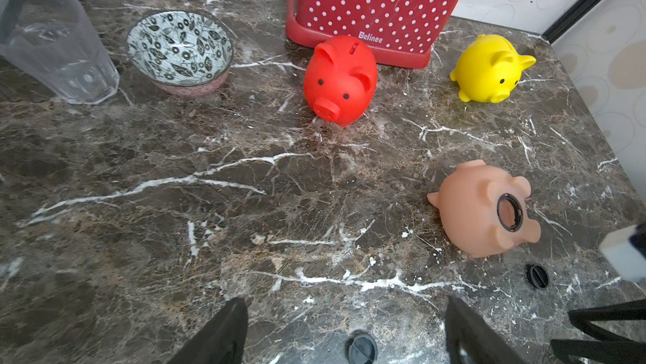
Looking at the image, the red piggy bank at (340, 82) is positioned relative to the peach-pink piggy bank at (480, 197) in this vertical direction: up.
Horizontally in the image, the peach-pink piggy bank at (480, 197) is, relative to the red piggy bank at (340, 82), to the right.
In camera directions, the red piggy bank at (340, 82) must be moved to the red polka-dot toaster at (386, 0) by 6.8 cm right, 13.5 cm up and 5.5 cm forward.
